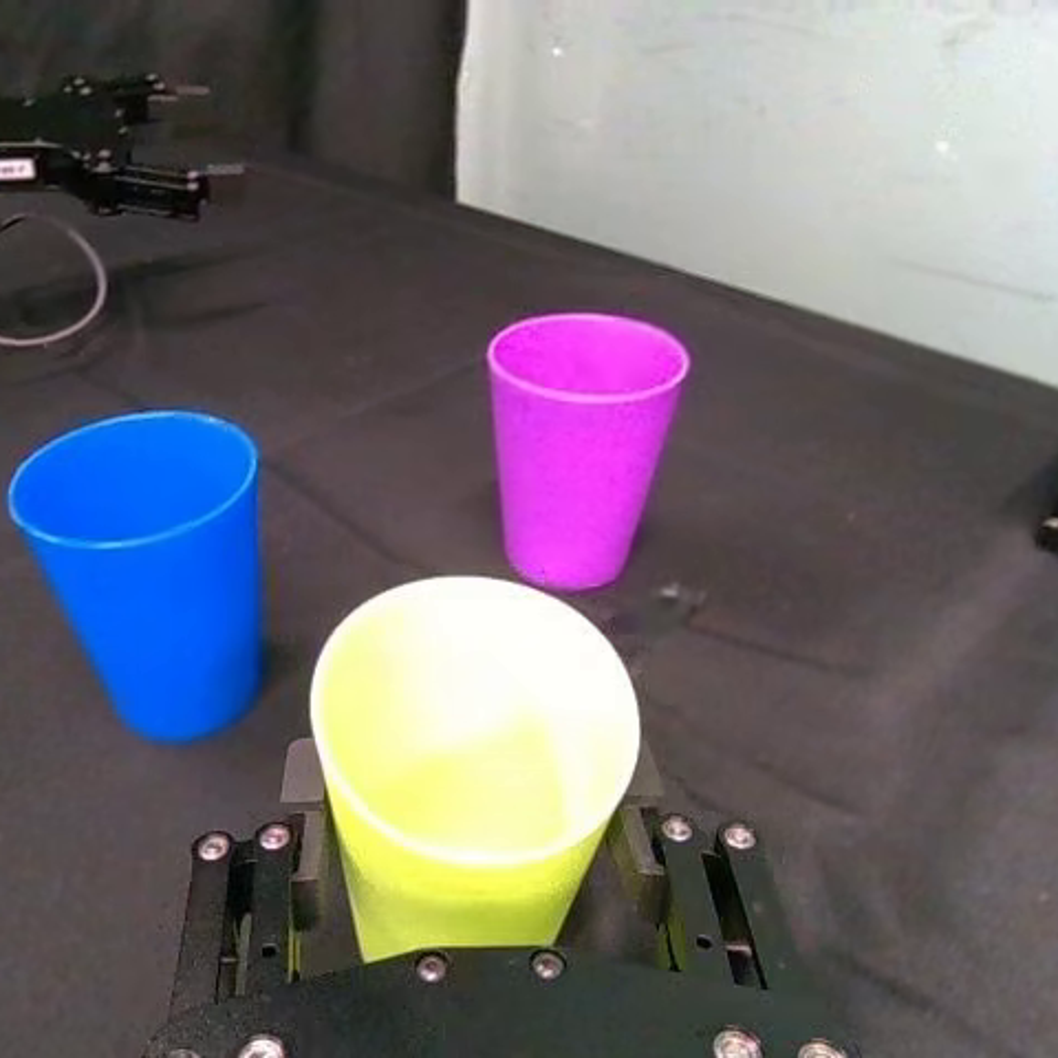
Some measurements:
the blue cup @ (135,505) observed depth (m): 0.261
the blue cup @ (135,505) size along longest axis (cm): 9.3
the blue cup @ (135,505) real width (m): 0.053
